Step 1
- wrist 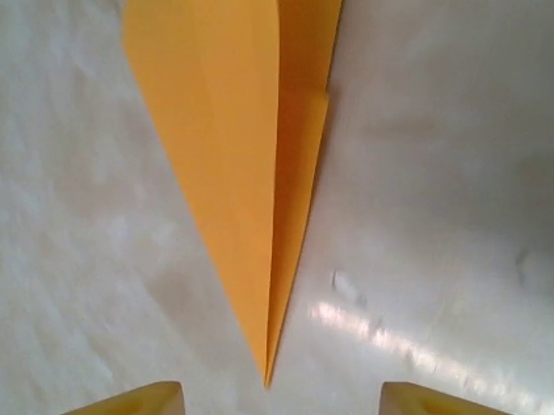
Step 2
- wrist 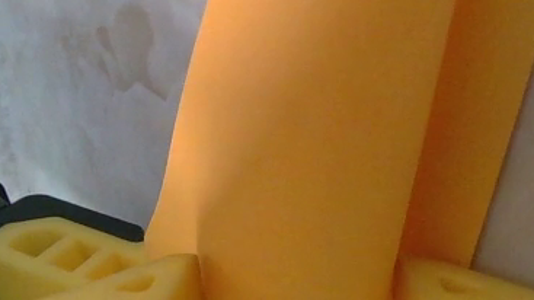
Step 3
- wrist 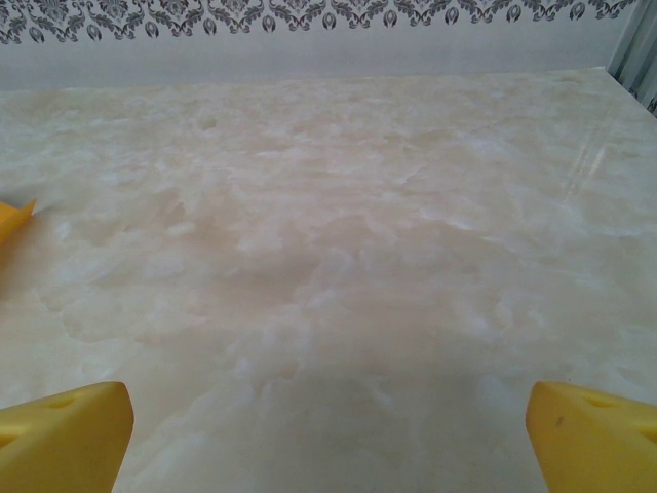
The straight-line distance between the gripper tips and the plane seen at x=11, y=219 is 261 mm.
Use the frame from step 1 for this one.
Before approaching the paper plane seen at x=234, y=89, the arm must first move 14 mm left and 37 mm up.
